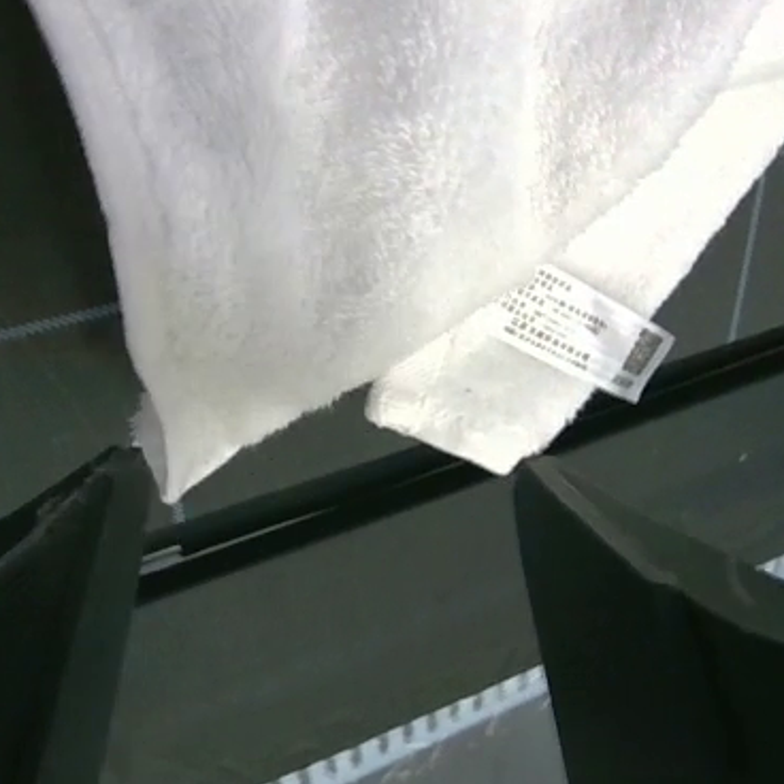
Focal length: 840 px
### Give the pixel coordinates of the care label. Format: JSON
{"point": [586, 329]}

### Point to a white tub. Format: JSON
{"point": null}

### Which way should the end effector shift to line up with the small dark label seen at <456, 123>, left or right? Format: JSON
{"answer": null}

